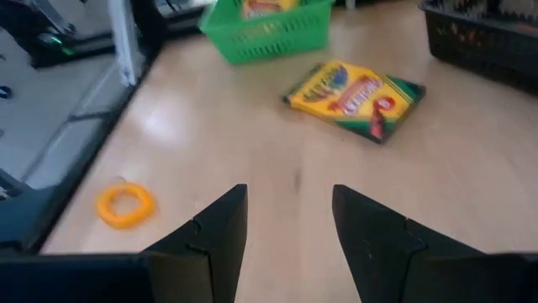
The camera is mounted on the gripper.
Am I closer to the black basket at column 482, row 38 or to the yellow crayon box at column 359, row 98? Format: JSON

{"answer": "yellow crayon box"}

